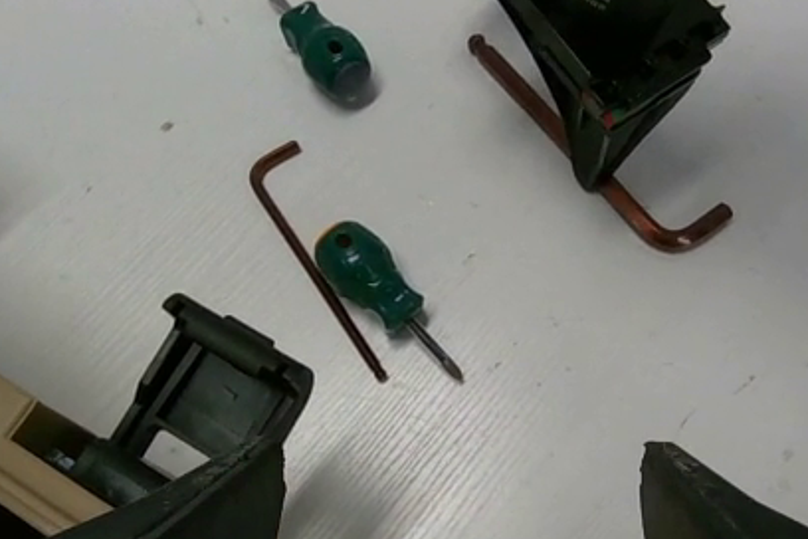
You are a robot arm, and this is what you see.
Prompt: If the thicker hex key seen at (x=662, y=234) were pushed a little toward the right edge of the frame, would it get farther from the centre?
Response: yes

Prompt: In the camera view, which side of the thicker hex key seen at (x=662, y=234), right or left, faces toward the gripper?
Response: left

